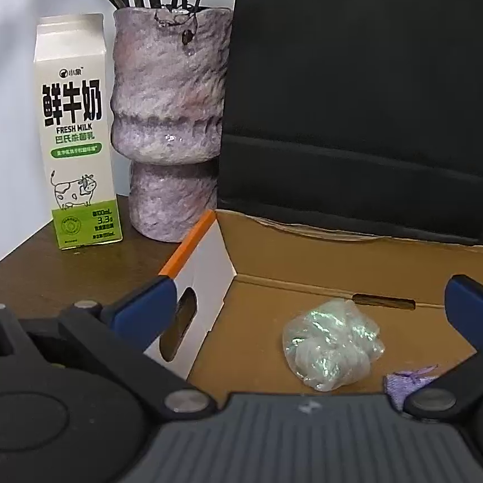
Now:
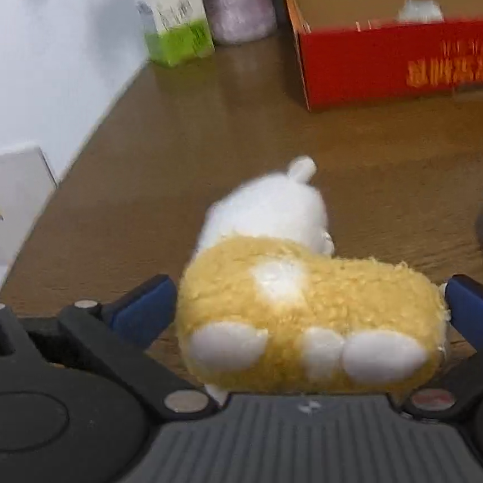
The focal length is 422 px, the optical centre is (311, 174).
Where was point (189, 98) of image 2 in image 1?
hidden
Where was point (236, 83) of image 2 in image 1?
hidden
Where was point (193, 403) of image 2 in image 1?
on the gripper
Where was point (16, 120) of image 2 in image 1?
out of view
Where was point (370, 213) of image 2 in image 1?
out of view
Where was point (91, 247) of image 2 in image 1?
out of view
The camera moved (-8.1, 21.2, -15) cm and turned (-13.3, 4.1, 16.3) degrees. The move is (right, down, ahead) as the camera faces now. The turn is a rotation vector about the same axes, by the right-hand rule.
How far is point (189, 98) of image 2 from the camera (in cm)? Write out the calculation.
Same point in image 1: hidden, so can't triangulate
Depth by eye ≈ 42.5 cm
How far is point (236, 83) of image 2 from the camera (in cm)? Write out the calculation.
Same point in image 1: hidden, so can't triangulate
Depth by eye ≈ 44.5 cm
